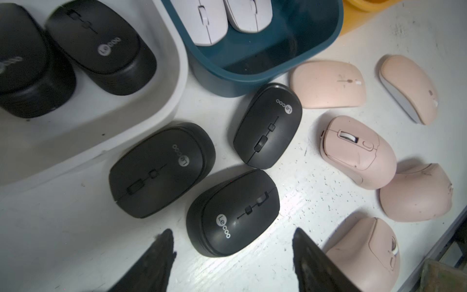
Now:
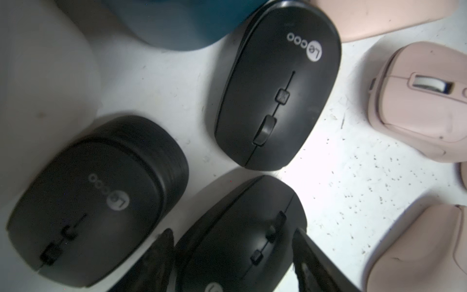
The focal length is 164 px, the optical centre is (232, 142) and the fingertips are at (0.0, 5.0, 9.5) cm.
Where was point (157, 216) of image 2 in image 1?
[197, 179]
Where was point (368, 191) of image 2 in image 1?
[321, 199]
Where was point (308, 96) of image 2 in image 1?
[284, 130]
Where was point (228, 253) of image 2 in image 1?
[235, 201]
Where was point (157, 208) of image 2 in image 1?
[199, 173]
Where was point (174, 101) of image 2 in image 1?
[212, 121]
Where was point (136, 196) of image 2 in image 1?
[192, 161]
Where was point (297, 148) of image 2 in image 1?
[277, 158]
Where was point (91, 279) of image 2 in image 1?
[147, 211]
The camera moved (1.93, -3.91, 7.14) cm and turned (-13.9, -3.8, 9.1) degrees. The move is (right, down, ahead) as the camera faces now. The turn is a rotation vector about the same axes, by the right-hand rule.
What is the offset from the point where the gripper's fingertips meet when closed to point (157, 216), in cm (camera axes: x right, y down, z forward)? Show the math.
Match in image 1: (197, 179)
Lens distortion: small
Corrected for the turn = (197, 179) rotated by (13.9, 3.8, -9.1) degrees = (212, 143)
Disparity in y = 143 - 216 = -73 px
Pixels from centre = 143 - 142 = 1 px
Depth = (focal length * move down - pixels from centre * move ahead) / disparity = (164 * (-3.91) - 1 * 7.14) / (-73) = (-641.24 - 7.14) / (-73) = -648.38 / (-73) = 8.9 cm
Right of the camera ~ -4.0 cm
Down from the camera ~ 3.8 cm
From the fingertips = (right, down, depth) - fingertips = (-4.0, 3.8, 8.9) - (0.0, 5.0, 9.5) = (-4.0, -1.2, -0.6) cm
Between the fingers? maybe
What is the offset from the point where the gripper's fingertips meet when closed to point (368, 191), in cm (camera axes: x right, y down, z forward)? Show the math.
Match in image 1: (321, 199)
Lens distortion: small
Corrected for the turn = (321, 199) rotated by (13.9, 3.8, -9.1) degrees = (336, 143)
Disparity in y = 143 - 191 = -48 px
Pixels from centre = 143 - 142 = 1 px
Depth = (focal length * move down - pixels from centre * move ahead) / disparity = (164 * (-3.91) - 1 * 7.14) / (-48) = (-641.24 - 7.14) / (-48) = -648.38 / (-48) = 13.5 cm
Right of the camera ~ 11.3 cm
Down from the camera ~ 3.8 cm
From the fingertips = (right, down, depth) - fingertips = (11.3, 3.8, 13.5) - (0.0, 5.0, 9.5) = (11.3, -1.2, 4.0) cm
Between the fingers? no
